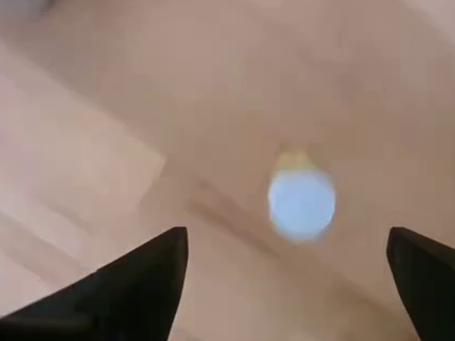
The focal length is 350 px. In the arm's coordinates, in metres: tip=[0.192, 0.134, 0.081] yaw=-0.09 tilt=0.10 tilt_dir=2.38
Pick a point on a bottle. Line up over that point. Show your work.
Bottle: at (302, 206)
Where the gripper would land: (295, 207)
Gap right in the image ~ 0.003 m
Gap up in the image ~ 0.000 m
Image right, in the arm's axes = (cos(yaw), sin(yaw)) = (cos(-0.09), sin(-0.09)) = (0.996, -0.090)
Image up, in the arm's axes = (-sin(yaw), cos(yaw)) = (0.090, 0.996)
Move = gap right * image right + gap up * image up = 0.003 * (0.996, -0.090) + 0.000 * (0.090, 0.996) = (0.003, 0.000) m
Target = tip + move = (0.192, 0.134) + (0.003, 0.000) = (0.195, 0.134) m
Length of the move = sqrt(0.003**2 + 0.000**2) = 0.003 m
Already lined up (within 0.02 m)? 0.003 < 0.02, so yes
